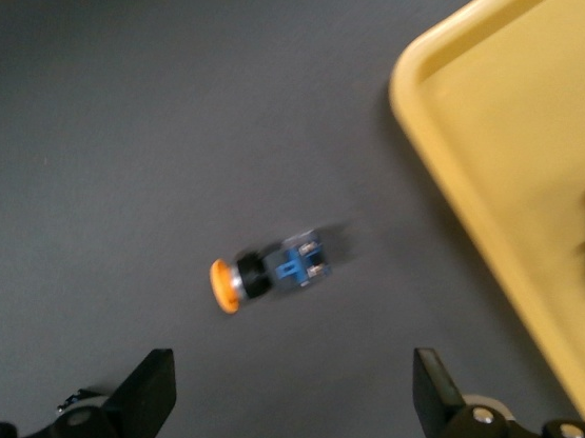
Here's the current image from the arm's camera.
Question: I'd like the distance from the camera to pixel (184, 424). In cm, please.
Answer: 34 cm

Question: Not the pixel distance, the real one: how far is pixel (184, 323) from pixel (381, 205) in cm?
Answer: 18 cm

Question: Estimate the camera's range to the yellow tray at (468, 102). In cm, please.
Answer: 29 cm

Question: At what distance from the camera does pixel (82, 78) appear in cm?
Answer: 31 cm

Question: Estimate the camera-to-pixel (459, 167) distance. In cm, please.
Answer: 29 cm

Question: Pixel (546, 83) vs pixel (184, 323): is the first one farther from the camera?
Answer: No

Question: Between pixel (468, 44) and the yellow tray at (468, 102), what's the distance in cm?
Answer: 4 cm

